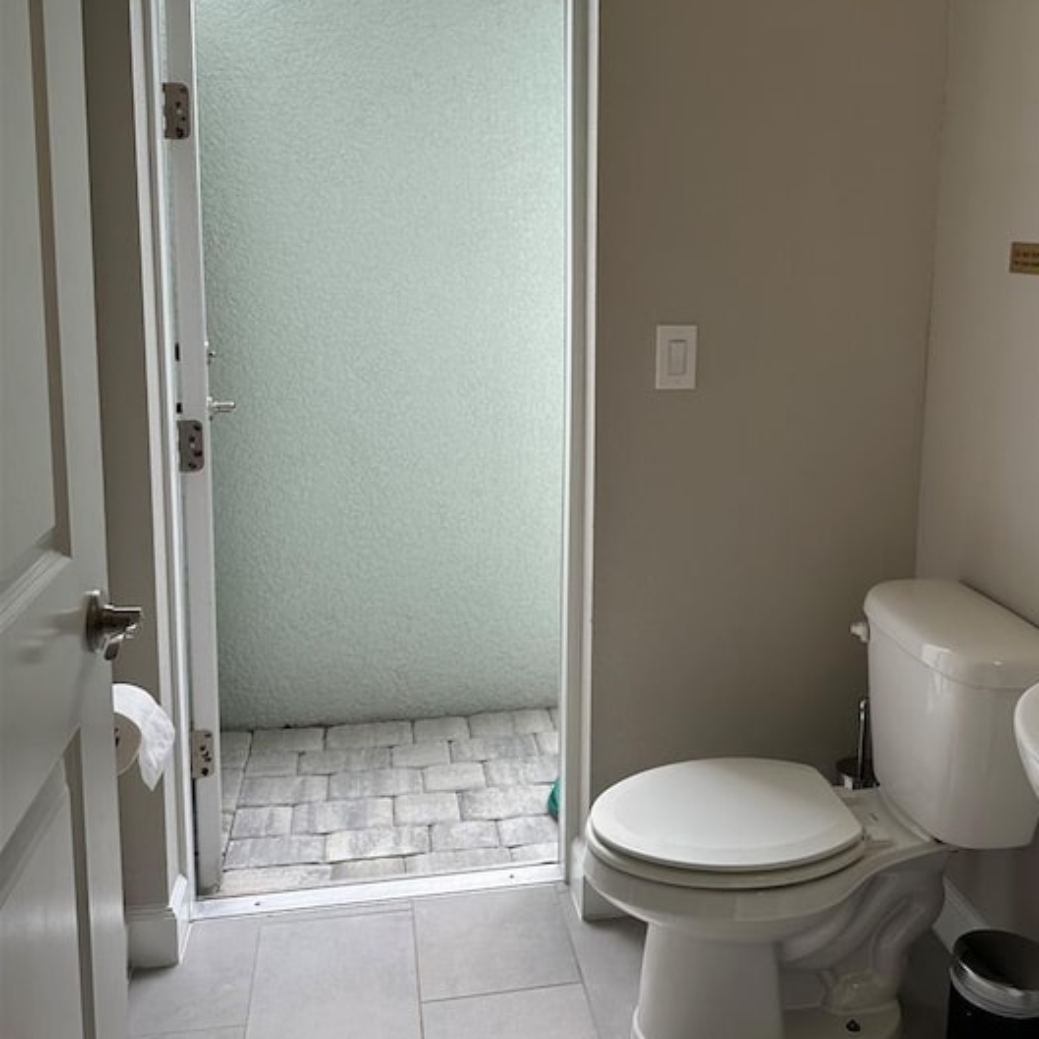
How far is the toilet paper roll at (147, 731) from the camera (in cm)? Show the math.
Edges: (140, 687), (149, 791)
Physical size ≈ 13.8 cm
Apparent size = √((149 - 140)² + (791 - 687)²) = 104 px
Focal length ≈ 1160 px
Depth = focal length × physical size / apparent size = 1160 × 13.8 / 104 = 153.9 cm
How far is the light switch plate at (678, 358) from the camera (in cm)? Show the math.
Edges: (676, 324), (676, 391)
Physical size ≈ 12.4 cm
Apparent size = 391 - 324 = 67 px
Depth = focal length × physical size / apparent size = 1160 × 12.4 / 67 = 214.7 cm
